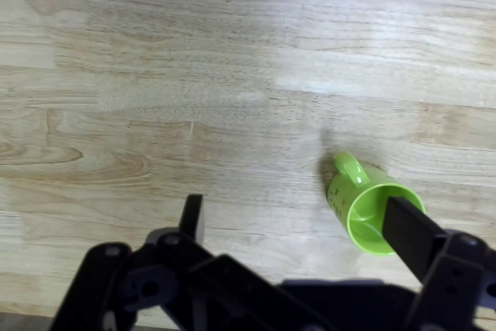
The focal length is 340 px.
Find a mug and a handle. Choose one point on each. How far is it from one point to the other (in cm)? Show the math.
Mug: pixel (362, 186), depth ~ 37.3 cm
Handle: pixel (348, 166), depth ~ 38.5 cm
Offset across the image ~ 2.6 cm
Depth offset = 38.5 - 37.3 = 1.2 cm
Total distance = sqrt(offset across the image**2 + depth offset**2) = sqrt(2.6**2 + 1.2**2) = 2.9 cm
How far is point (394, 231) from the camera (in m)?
0.15
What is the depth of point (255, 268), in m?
0.50
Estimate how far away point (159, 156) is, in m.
0.46
